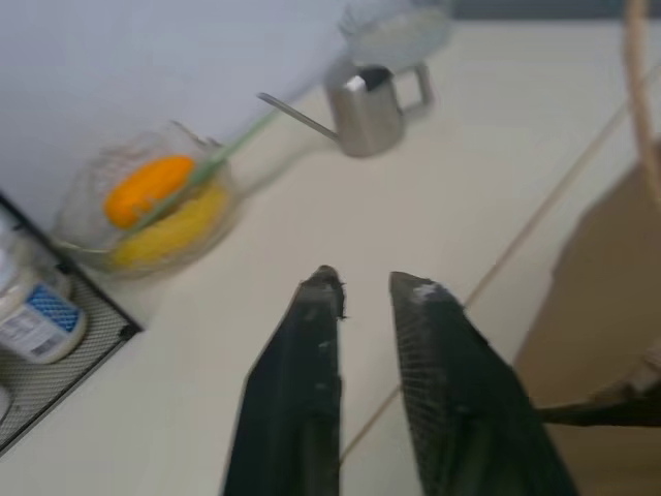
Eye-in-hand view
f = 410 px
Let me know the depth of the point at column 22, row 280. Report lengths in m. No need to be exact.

0.32 m

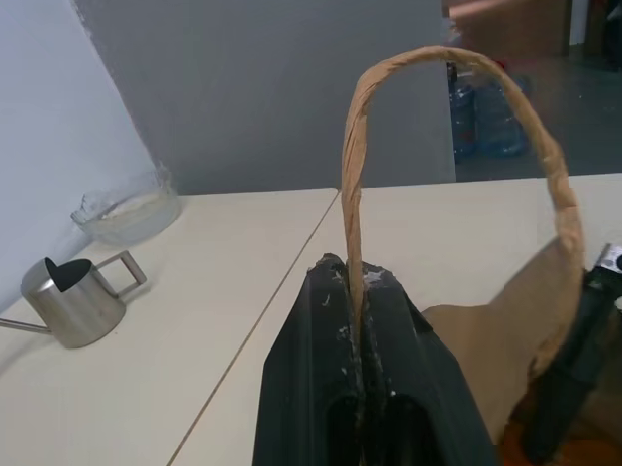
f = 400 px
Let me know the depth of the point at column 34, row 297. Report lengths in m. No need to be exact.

0.39 m

